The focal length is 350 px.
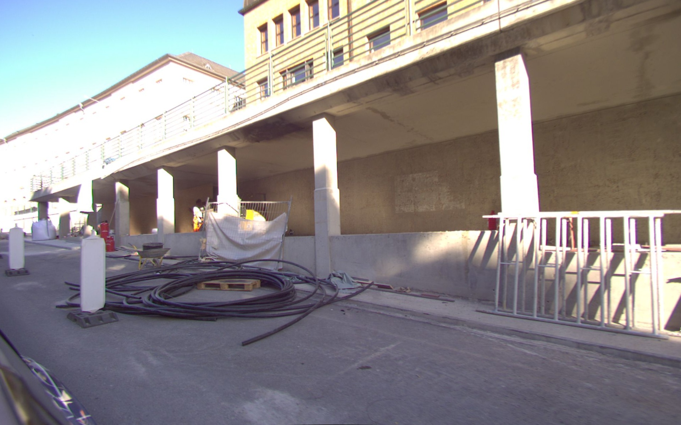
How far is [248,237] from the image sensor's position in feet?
32.2

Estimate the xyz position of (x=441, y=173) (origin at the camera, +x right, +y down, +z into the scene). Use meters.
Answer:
(3.40, -1.19, 11.31)

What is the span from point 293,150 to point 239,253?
156 inches

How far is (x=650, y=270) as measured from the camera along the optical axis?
427cm

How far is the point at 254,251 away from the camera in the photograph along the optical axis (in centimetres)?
968

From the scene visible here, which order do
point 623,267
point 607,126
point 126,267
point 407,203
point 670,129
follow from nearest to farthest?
point 623,267 → point 670,129 → point 607,126 → point 126,267 → point 407,203

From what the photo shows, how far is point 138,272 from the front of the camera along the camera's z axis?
378 inches

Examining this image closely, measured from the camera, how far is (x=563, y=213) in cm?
497

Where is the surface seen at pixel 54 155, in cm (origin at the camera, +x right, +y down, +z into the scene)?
(-3817, -742, 4814)

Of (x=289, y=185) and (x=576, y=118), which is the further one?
(x=289, y=185)

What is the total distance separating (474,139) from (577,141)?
8.58ft

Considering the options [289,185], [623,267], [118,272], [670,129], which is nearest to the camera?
[623,267]

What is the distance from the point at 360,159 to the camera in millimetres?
13376

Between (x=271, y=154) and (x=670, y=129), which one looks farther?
(x=271, y=154)

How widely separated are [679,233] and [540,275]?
5.17 meters

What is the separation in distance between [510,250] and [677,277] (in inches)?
73.2

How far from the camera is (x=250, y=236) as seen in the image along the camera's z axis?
9774 millimetres

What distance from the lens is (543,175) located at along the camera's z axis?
30.9 feet

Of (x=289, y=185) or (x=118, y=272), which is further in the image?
(x=289, y=185)

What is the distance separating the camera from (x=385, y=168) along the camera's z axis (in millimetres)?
12666

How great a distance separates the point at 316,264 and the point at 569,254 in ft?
16.2

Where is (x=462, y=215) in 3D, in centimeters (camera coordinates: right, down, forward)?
(390, 12, 1084)

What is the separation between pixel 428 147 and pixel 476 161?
5.40ft
